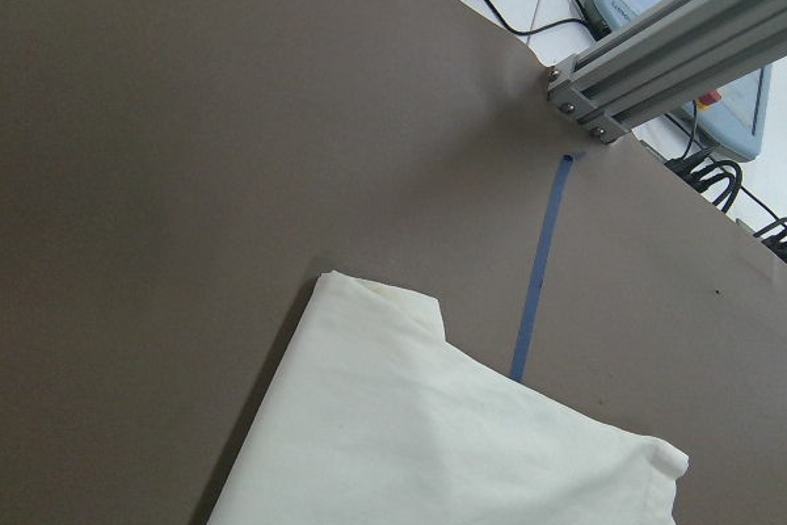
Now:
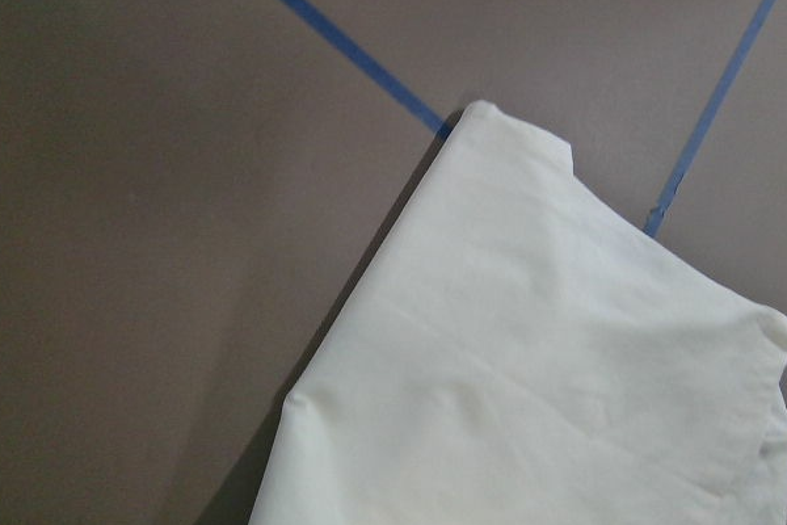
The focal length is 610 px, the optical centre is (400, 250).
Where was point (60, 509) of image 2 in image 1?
out of view
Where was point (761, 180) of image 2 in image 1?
[558, 354]
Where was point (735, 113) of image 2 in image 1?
[522, 289]
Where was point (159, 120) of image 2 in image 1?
out of view
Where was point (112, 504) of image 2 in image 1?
out of view
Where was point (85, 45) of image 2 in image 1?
out of view
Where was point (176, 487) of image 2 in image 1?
out of view
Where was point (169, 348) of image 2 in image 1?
out of view
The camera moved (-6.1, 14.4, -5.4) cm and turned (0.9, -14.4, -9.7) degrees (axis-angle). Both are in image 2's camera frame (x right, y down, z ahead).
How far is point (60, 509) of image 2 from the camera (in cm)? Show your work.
Same point in image 1: out of view, so can't triangulate
Estimated depth ≈ 24.2 cm
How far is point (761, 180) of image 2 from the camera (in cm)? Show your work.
Same point in image 1: (558, 354)
Lens distortion: small
Without the rotation = (558, 354) rotated by (-0.9, 14.4, 9.7) degrees = (713, 417)
Parallax in y = 417 - 180 = 237 px
Pixels from centre = 417 - 250 = 167 px
Depth = (focal length × move down - pixels from centre × move ahead) / parallax = (610 × 14.4 - 167 × (-5.4)) / 237 = (8784 - (-901.8)) / 237 = 9685.8 / 237 = 40.9 cm
